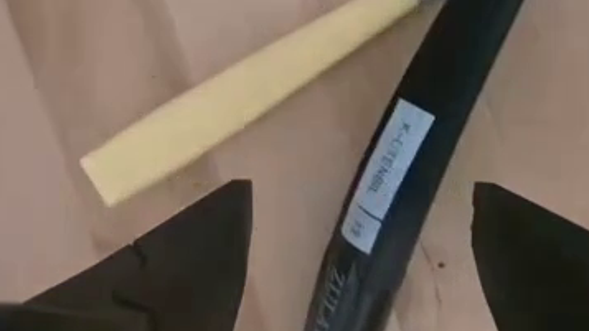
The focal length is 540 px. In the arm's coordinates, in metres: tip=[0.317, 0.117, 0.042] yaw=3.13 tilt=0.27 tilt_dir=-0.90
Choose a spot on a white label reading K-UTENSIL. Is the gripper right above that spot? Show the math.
White label reading K-UTENSIL: pixel (409, 124)
Going straight down, the gripper lands at: (378, 169)
Gap right in the image ≈ 0.008 m
Gap up in the image ≈ 0.011 m
Image right, in the arm's axes = (cos(yaw), sin(yaw)) = (cos(3.13), sin(3.13)) = (-1.000, 0.012)
Image up, in the arm's axes = (-sin(yaw), cos(yaw)) = (-0.012, -1.000)
Move = gap right × image right + gap up × image up = 0.008 × (-1.000, 0.012) + 0.011 × (-0.012, -1.000) = (-0.008, -0.011) m
Target = tip + move = (0.317, 0.117) + (-0.008, -0.011) = (0.309, 0.106) m
Length of the move = √((-0.008)² + (-0.011)²) = 0.014 m
Lined up (within 0.02 m)? 0.014 < 0.02, so yes
